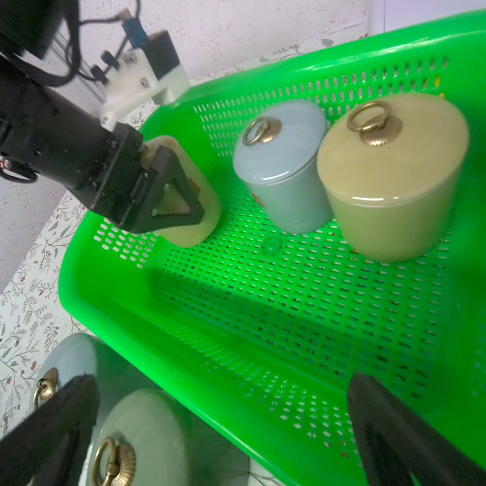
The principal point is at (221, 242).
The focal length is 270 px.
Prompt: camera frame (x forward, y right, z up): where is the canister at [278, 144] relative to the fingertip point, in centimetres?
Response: [11.8, 4.3, 11.9]

